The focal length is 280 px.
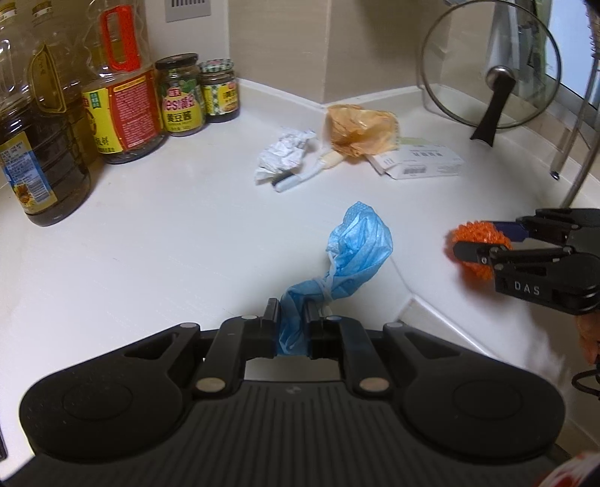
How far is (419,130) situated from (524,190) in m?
0.224

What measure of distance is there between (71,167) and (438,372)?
38.2 centimetres

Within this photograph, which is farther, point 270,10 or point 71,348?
point 270,10

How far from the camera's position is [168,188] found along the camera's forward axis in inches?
11.86

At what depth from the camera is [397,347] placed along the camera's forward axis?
0.078m

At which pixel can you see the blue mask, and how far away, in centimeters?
[358, 245], 15.6 centimeters

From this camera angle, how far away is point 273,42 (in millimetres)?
332

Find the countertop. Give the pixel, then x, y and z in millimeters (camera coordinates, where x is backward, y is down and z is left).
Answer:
(157, 240), at (-245, 2, 128)

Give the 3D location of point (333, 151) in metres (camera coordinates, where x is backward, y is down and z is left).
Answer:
(-0.342, -0.111, -0.053)

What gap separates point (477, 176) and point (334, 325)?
1.275 feet

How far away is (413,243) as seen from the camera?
0.254 metres

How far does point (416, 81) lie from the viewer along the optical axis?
474mm

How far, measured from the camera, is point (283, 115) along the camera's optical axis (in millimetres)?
385

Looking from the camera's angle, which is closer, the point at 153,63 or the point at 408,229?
the point at 408,229

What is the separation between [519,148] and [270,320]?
0.705 meters

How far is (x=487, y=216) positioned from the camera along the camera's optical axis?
289 mm

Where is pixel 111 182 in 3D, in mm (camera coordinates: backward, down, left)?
(-312, -75, 241)

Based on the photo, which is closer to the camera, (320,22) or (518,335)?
(518,335)

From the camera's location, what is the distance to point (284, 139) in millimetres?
303
